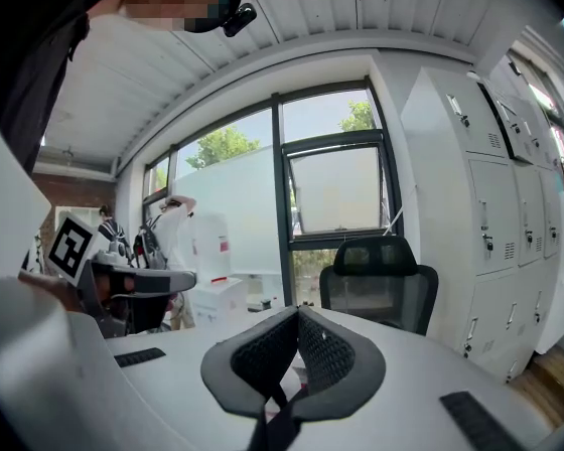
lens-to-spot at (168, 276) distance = 16 centimetres
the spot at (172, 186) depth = 194 centimetres
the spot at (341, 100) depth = 118 centimetres
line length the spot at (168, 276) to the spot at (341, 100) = 178 centimetres
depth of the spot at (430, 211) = 56 centimetres
